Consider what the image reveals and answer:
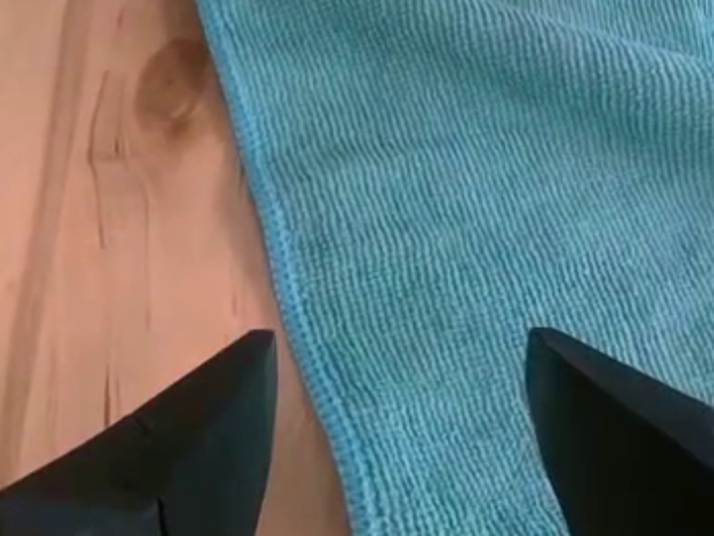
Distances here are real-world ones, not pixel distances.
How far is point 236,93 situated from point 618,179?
0.346 ft

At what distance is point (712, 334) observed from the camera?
170 millimetres

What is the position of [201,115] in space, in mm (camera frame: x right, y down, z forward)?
(-41, -40, 171)

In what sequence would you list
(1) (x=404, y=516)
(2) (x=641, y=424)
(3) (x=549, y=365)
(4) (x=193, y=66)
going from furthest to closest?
(4) (x=193, y=66), (1) (x=404, y=516), (3) (x=549, y=365), (2) (x=641, y=424)

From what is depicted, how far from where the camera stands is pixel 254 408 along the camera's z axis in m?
0.088

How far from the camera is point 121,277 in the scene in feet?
0.506

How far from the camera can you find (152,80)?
0.172 m

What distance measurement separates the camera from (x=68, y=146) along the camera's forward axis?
0.534 feet

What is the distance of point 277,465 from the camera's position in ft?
0.479

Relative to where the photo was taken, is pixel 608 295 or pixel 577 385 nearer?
pixel 577 385

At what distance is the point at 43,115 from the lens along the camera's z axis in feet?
0.540

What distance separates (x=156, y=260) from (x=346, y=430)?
2.35 inches

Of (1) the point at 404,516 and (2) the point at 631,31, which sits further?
(2) the point at 631,31

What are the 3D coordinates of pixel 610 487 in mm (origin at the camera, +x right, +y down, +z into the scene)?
(30, 26, 80)

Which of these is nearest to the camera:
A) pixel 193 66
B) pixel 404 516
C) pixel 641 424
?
pixel 641 424

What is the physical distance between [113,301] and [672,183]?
0.490 feet

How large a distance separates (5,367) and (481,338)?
0.356ft

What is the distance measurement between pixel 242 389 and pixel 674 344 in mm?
126

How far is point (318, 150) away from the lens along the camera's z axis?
0.171 meters

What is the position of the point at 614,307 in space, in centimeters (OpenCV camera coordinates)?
(6.5, 1.0, 16.8)

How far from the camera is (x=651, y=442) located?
0.071m

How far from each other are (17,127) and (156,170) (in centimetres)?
3.7

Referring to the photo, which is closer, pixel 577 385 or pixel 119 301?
pixel 577 385
